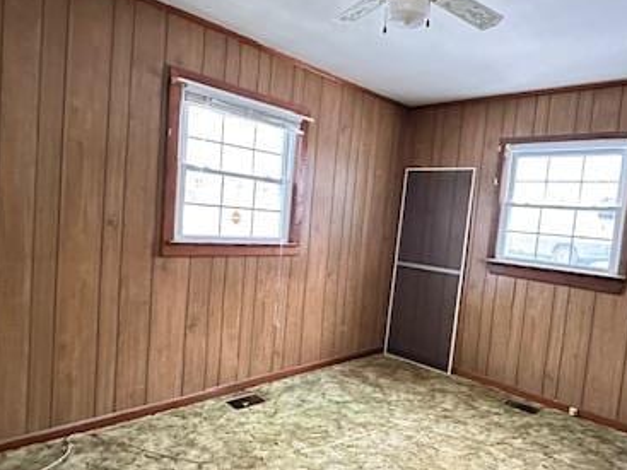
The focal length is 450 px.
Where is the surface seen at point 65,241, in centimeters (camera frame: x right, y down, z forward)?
(-133, 4, 259)

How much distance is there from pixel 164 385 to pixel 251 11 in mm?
2402

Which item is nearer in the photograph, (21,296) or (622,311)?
(21,296)

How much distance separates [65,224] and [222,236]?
0.99 meters

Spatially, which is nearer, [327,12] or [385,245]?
[327,12]

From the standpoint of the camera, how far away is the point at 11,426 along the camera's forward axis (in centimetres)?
245

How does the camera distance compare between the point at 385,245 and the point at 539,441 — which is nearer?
the point at 539,441

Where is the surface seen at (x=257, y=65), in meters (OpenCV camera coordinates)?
(-0.38, -1.19, 3.31)

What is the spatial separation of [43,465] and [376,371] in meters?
2.56

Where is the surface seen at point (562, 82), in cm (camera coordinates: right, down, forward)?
(192, -116, 337)

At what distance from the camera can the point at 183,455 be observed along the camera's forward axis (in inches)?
97.6

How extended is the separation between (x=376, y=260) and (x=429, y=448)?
2072mm

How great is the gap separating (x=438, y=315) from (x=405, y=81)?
2114mm

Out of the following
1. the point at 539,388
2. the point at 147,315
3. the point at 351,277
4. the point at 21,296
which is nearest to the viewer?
the point at 21,296

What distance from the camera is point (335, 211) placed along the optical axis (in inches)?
158

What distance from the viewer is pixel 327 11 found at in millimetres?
2651

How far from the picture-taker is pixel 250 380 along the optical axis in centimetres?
350

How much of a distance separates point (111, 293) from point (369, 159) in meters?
2.50

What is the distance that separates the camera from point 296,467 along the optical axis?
2.40m

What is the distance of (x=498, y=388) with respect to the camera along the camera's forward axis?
12.2ft

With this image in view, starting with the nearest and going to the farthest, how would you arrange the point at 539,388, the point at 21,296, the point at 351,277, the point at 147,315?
1. the point at 21,296
2. the point at 147,315
3. the point at 539,388
4. the point at 351,277

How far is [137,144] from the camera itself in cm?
281

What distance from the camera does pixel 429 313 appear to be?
167 inches
